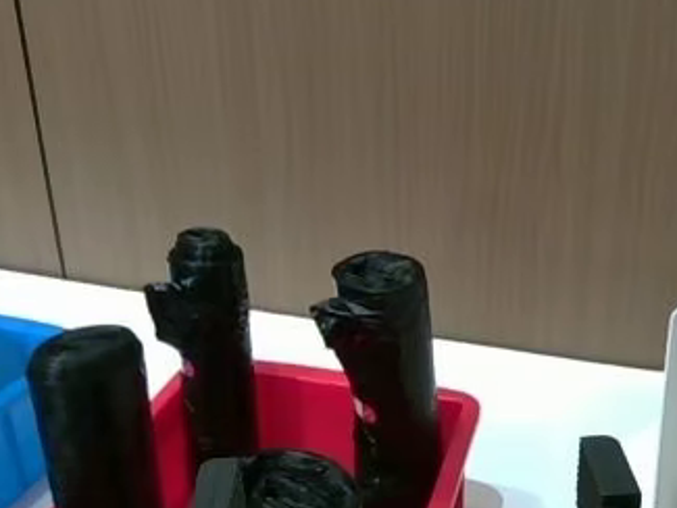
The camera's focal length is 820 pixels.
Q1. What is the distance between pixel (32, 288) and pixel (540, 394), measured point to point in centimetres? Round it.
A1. 46 centimeters

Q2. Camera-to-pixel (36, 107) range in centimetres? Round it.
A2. 70 centimeters

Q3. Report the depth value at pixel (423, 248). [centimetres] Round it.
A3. 63 centimeters

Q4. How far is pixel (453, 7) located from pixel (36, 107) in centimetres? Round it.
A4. 37 centimeters

